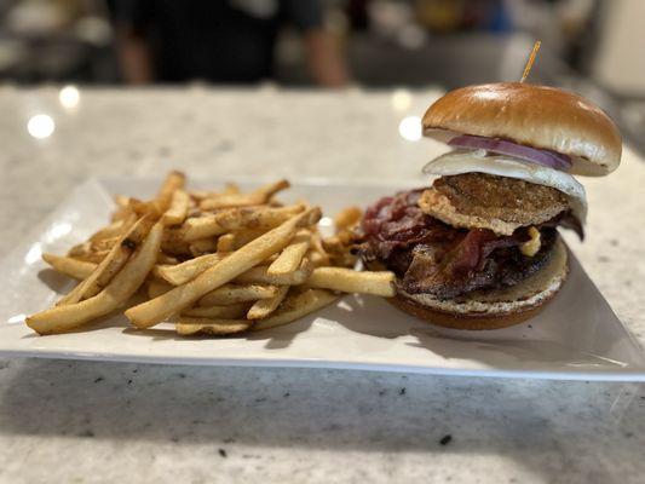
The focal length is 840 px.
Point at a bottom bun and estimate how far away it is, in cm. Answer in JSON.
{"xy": [491, 300], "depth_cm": 48.0}
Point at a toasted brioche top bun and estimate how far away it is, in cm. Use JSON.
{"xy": [530, 121], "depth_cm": 45.9}
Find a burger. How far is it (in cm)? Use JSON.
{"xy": [491, 206], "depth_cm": 48.6}
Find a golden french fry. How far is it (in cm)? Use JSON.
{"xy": [220, 271], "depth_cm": 46.9}
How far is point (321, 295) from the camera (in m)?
0.500
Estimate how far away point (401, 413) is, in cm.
43.8
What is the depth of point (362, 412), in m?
0.438
